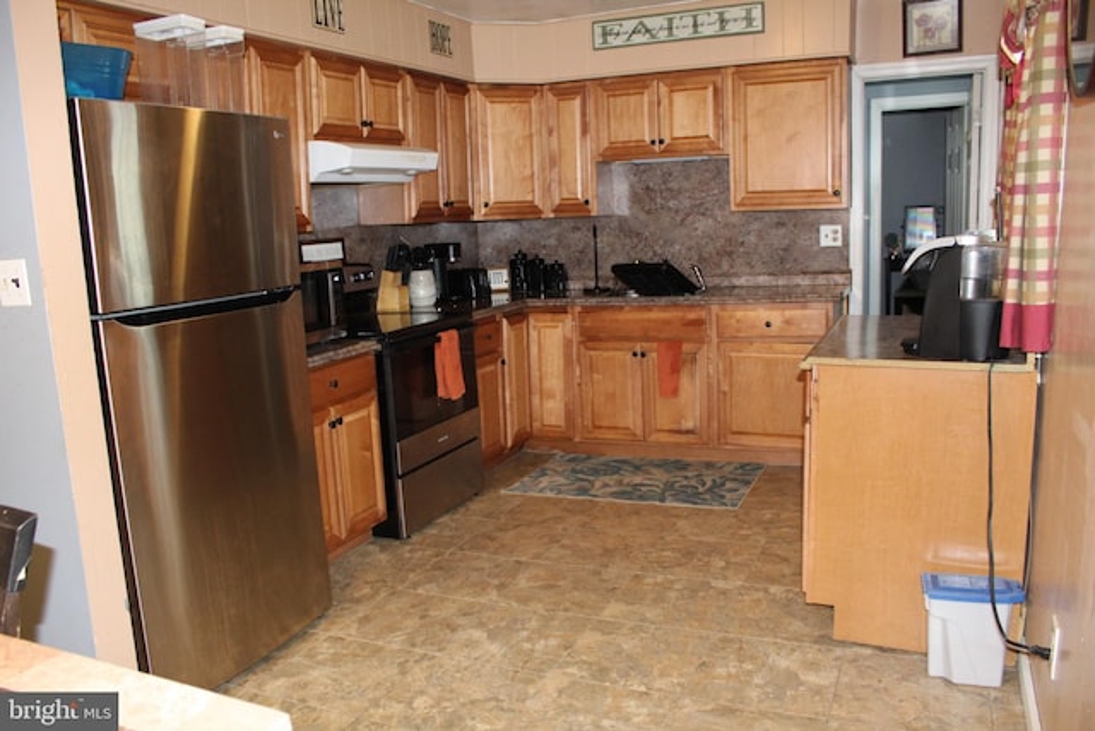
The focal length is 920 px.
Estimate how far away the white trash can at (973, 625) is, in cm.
246.9
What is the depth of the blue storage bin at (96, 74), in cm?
243.6
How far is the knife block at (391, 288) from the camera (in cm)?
445.3
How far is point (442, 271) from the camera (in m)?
4.89
